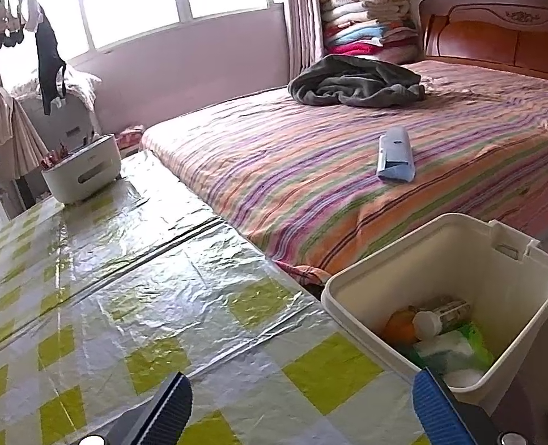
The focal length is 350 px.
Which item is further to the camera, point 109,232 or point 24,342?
point 109,232

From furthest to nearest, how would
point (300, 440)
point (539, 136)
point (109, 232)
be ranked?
point (539, 136) > point (109, 232) > point (300, 440)

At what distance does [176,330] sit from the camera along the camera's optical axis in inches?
12.19

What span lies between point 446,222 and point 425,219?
68mm

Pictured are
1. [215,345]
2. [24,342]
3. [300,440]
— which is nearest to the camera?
[300,440]

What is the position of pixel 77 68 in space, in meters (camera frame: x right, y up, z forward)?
(-1.463, 1.206, 2.125)

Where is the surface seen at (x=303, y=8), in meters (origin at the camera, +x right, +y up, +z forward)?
(0.202, 1.834, 2.534)

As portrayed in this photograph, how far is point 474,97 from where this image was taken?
3.186 feet

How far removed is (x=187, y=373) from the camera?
260mm

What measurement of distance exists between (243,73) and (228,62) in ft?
0.55

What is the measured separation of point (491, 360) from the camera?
0.28m

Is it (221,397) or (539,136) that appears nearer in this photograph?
(221,397)

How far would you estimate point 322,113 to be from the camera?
3.016 feet

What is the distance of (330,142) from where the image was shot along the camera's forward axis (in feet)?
2.16

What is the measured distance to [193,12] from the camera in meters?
2.43

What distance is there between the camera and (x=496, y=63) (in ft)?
5.55

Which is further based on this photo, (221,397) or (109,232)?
(109,232)

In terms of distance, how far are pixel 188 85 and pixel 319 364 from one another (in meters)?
2.75

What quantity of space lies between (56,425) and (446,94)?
126.6 centimetres

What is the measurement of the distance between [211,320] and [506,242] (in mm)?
326

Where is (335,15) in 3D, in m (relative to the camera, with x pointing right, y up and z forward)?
(0.457, 1.739, 2.473)

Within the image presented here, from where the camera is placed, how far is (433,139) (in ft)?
1.99

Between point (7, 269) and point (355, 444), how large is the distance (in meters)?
0.74
